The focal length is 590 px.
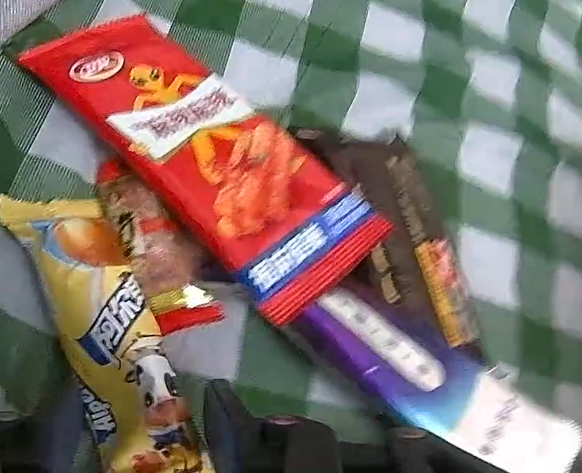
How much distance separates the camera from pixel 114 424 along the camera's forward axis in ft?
0.481

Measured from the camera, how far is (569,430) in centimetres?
18.6

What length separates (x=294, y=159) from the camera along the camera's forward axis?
0.695 feet

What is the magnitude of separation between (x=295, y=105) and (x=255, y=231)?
0.264 ft

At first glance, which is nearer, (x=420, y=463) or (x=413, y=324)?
(x=420, y=463)

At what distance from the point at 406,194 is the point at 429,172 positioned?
36mm

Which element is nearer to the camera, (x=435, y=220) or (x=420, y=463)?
(x=420, y=463)

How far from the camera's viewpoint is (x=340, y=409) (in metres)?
0.197

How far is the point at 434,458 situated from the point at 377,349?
0.300 ft

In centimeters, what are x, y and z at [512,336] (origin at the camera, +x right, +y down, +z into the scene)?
(9.9, 4.2, 24.2)

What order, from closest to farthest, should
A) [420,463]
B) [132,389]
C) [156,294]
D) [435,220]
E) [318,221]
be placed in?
[420,463] → [132,389] → [156,294] → [318,221] → [435,220]

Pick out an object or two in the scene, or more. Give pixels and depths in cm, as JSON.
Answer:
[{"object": "purple-and-white sachet", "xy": [411, 380], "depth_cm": 18.2}, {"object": "small red bar", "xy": [148, 246], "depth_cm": 18.3}, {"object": "dark packet", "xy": [419, 238], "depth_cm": 22.2}, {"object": "red packet", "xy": [207, 168], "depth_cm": 19.5}]

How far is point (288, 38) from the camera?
259mm

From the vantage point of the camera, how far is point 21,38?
0.199 m

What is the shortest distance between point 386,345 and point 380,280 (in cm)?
3.0

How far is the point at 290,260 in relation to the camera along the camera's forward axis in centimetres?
18.6

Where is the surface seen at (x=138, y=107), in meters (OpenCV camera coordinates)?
(-0.053, -0.047, 0.201)

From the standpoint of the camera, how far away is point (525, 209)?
0.274 metres
